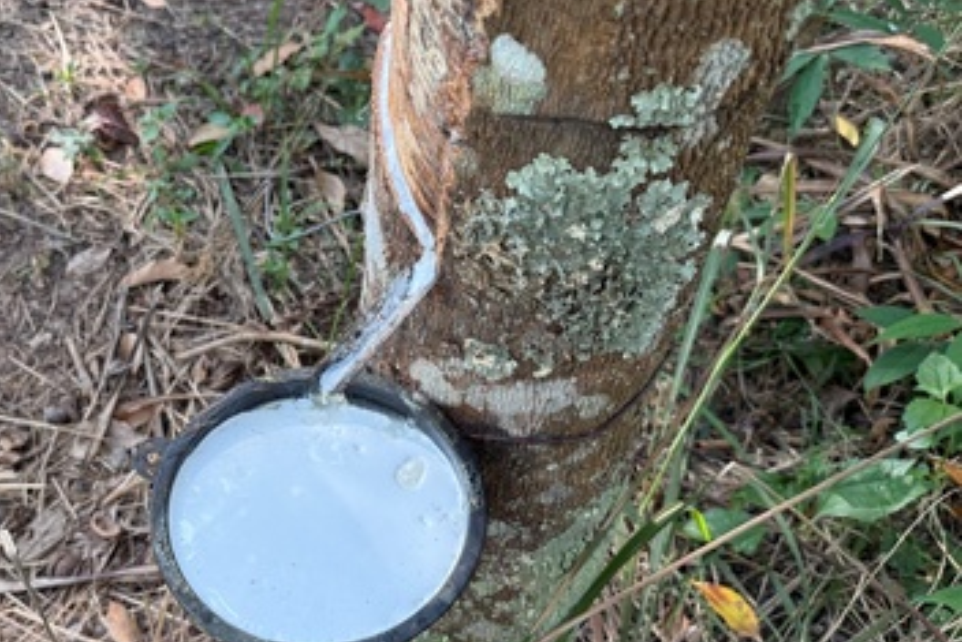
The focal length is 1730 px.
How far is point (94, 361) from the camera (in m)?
1.186
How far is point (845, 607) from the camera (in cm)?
103.0
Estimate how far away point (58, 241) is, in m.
1.238
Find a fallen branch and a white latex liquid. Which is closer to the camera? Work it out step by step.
Fallen branch: at (6, 583), depth ≈ 109.7 cm
White latex liquid: at (315, 520), depth ≈ 76.1 cm
Compare the depths: 76.1 < 109.7
Closer: white latex liquid
